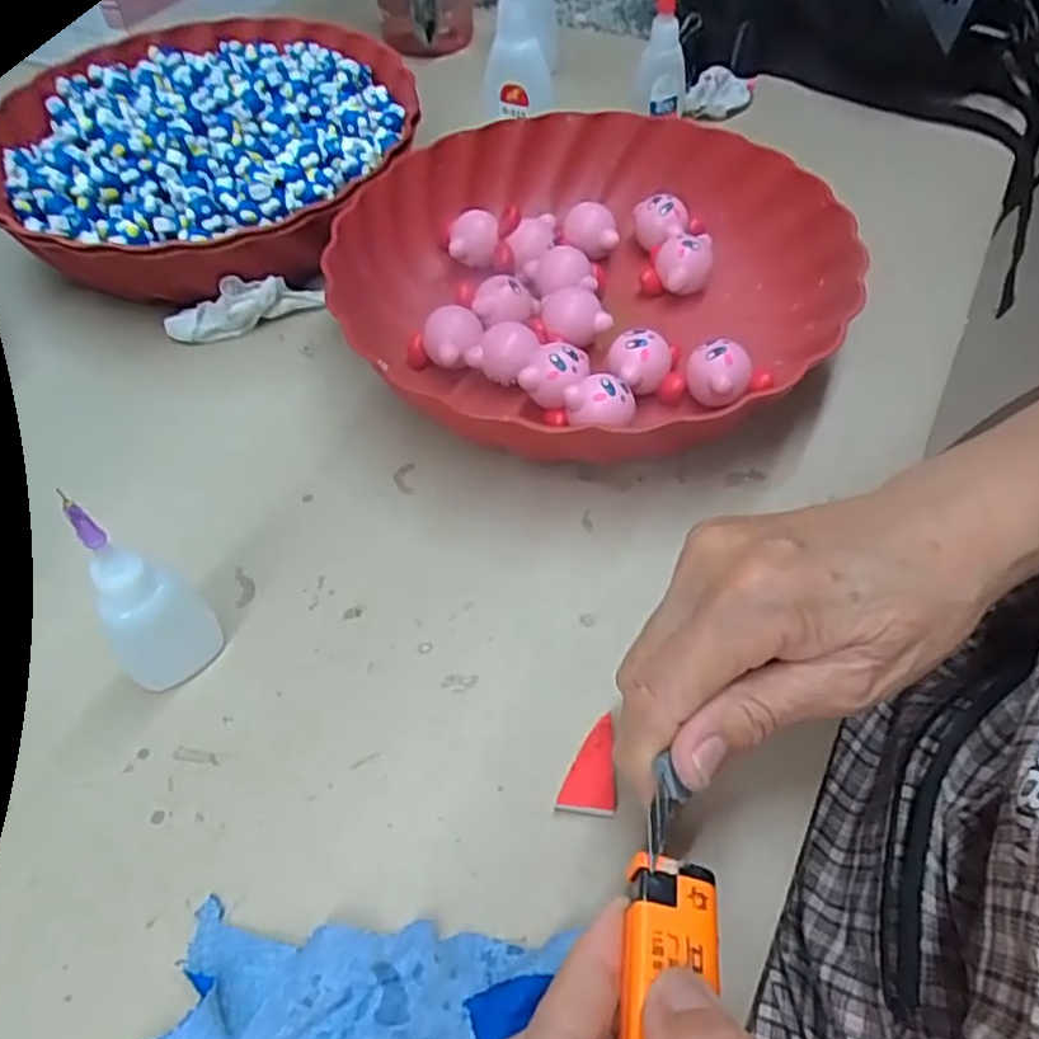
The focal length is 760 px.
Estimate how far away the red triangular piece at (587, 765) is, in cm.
26.1
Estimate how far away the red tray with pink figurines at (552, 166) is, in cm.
37.8
